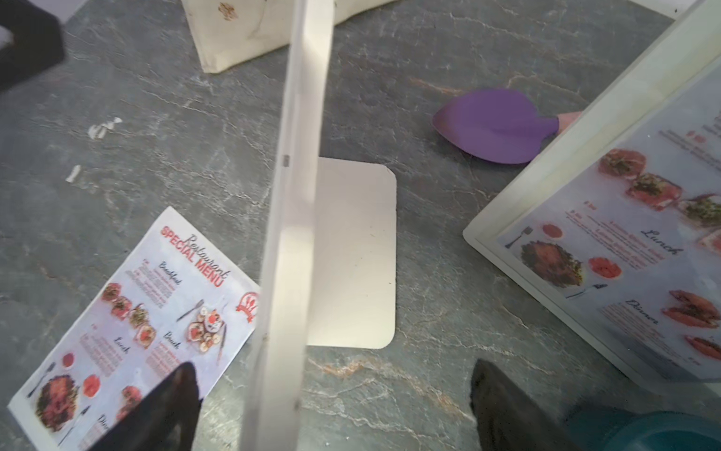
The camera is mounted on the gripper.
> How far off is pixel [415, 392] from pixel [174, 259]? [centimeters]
23.4 cm
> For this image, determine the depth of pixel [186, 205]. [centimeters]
29.3 cm
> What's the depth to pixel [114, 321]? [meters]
0.271 m
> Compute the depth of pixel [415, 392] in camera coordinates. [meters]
0.260 m
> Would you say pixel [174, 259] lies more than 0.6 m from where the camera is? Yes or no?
no
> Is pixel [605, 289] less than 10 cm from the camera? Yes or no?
no
